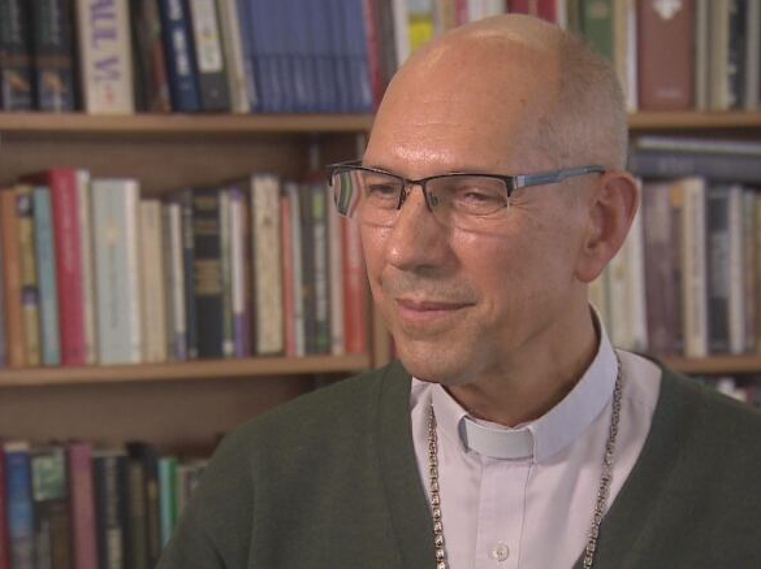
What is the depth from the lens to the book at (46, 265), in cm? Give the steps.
Opposite edges: (41, 185), (51, 365)
Actual size across the line of sight ≈ 30.1 cm
Apparent size = √((51 - 41)² + (365 - 185)²) = 180 px
Focal length ≈ 1180 px
Distance from the camera = focal length · actual size / apparent size = 1180 · 30.1 / 180 = 197.3 cm
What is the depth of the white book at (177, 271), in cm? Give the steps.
Opposite edges: (172, 201), (178, 360)
Actual size across the line of sight ≈ 27.4 cm
Apparent size = √((178 - 172)² + (360 - 201)²) = 159 px
Distance from the camera = focal length · actual size / apparent size = 1180 · 27.4 / 159 = 203.3 cm
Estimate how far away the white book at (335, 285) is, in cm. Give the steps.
Opposite edges: (334, 204), (338, 355)
Actual size across the line of sight ≈ 26.8 cm
Apparent size = √((338 - 334)² + (355 - 204)²) = 151 px
Distance from the camera = focal length · actual size / apparent size = 1180 · 26.8 / 151 = 209.4 cm
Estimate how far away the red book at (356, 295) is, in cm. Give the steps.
Opposite edges: (353, 221), (356, 354)
Actual size across the line of sight ≈ 23.7 cm
Apparent size = √((356 - 353)² + (354 - 221)²) = 133 px
Distance from the camera = focal length · actual size / apparent size = 1180 · 23.7 / 133 = 210.3 cm
